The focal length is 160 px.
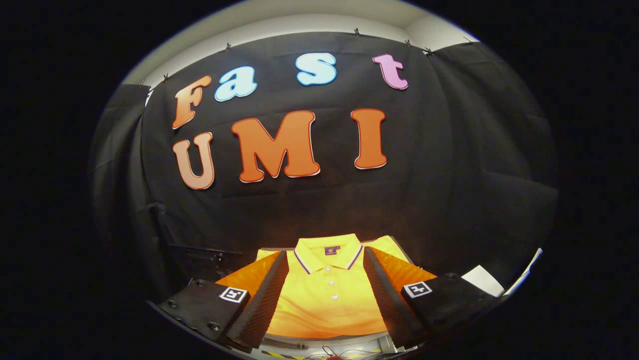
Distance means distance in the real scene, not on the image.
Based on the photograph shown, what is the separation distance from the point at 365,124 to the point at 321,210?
1.699 feet

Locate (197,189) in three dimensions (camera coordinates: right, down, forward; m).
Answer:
(-0.697, 0.047, 0.682)

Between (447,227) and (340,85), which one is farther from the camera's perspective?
(447,227)

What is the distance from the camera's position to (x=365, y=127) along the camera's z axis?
694 mm

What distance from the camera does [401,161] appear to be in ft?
2.486

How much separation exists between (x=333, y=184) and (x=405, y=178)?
39.3 cm

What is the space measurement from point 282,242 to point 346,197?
452 millimetres

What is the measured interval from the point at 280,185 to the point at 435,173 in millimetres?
880

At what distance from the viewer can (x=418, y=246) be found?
935mm

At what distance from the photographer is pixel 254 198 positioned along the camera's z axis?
732mm

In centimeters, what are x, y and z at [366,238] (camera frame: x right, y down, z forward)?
(24.9, 37.8, 86.4)

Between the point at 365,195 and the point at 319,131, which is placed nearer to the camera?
the point at 319,131

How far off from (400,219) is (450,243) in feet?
1.966

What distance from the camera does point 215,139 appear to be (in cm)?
62.3

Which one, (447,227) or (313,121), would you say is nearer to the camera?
(313,121)

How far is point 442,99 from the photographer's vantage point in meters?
0.690

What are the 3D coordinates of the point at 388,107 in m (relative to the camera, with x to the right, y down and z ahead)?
(0.322, -0.433, 0.679)

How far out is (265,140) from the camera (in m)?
0.654

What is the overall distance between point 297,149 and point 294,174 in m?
0.129

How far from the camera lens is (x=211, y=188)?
2.264ft

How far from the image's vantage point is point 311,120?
0.655m
